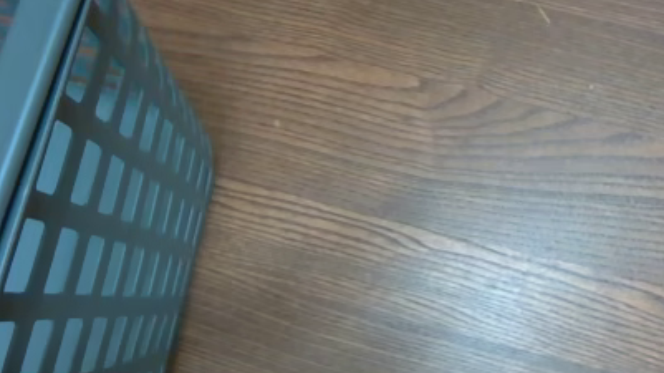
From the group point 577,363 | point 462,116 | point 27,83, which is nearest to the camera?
point 27,83

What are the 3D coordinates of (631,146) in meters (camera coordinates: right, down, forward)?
(0.243, -0.033, 0.414)

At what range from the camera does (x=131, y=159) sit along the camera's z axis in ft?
0.888

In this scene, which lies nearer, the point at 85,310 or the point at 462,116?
the point at 85,310

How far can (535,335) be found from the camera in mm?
389

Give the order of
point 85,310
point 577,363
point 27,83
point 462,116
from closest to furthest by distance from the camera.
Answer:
point 27,83 < point 85,310 < point 577,363 < point 462,116

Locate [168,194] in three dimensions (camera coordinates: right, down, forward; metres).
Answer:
(-0.094, 0.005, 0.323)

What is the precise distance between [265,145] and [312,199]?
60mm

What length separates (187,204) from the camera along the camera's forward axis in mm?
364

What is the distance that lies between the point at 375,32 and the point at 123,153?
267 mm

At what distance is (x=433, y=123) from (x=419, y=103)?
0.79 inches

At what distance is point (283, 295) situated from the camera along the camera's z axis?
0.418 m

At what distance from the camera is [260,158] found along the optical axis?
0.446 metres

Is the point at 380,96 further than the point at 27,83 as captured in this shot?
Yes

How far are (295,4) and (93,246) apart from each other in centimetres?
29.8

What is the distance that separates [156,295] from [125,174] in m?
0.101

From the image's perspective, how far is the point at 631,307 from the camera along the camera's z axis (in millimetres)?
385

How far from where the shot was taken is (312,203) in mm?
433

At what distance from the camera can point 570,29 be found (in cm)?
44.3

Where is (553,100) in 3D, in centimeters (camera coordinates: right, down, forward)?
(18.3, -7.1, 43.0)

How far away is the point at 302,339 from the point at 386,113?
0.191 meters

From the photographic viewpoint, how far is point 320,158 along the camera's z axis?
0.441m

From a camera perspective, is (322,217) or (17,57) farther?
(322,217)
